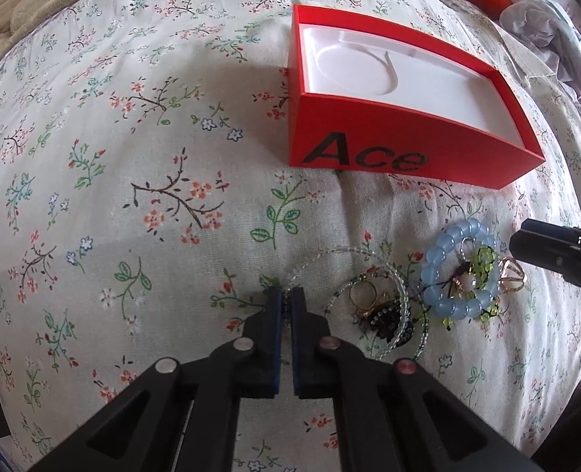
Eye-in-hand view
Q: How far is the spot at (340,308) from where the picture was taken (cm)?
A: 12.2
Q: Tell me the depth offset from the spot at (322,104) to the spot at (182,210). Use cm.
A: 3.3
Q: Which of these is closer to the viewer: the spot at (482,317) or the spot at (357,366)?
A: spot at (357,366)
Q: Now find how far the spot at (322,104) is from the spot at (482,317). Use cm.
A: 15.9
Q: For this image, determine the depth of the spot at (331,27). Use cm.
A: 11.6
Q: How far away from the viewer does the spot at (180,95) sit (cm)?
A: 13.5
